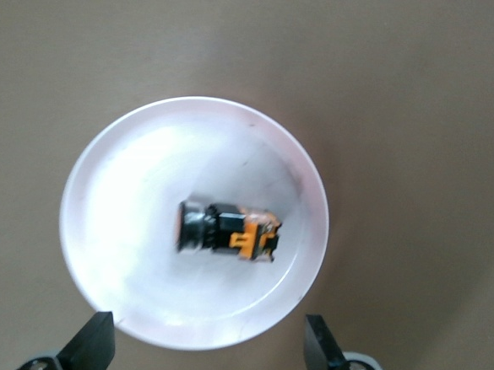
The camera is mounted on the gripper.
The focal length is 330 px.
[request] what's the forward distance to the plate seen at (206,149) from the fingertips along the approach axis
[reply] 7.8cm or so.
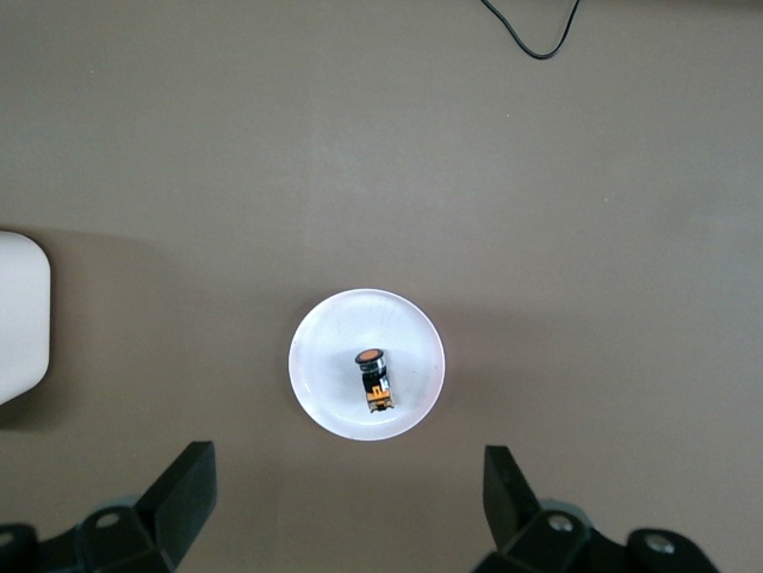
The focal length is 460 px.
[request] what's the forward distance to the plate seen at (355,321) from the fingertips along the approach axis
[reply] 39.4cm or so.
